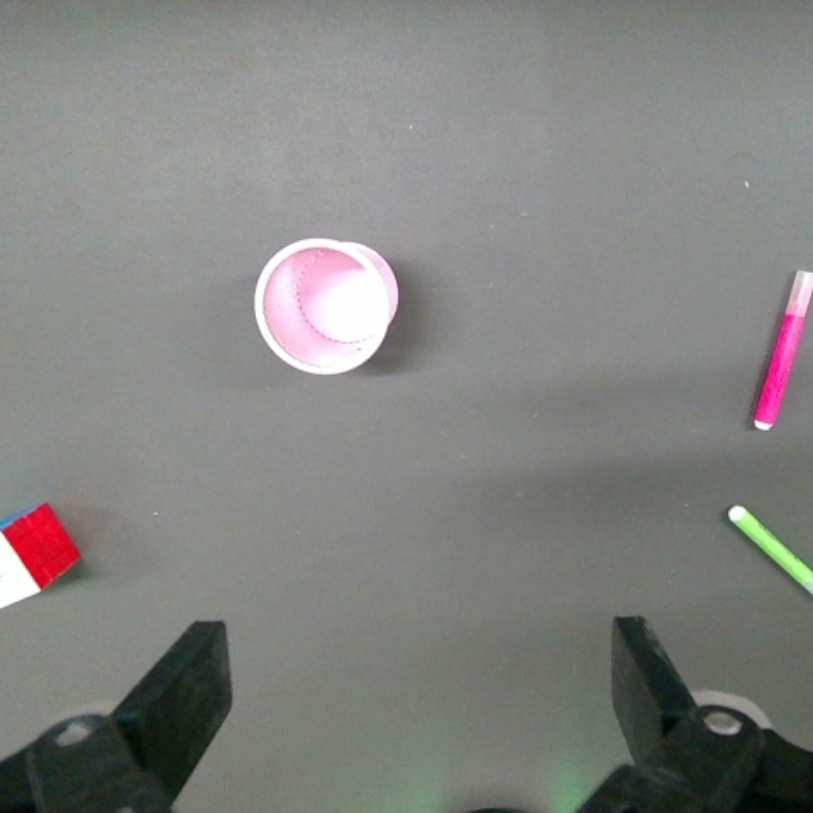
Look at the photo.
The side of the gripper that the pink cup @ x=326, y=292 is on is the left.
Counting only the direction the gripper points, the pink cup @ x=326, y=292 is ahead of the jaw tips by 37.0 cm.
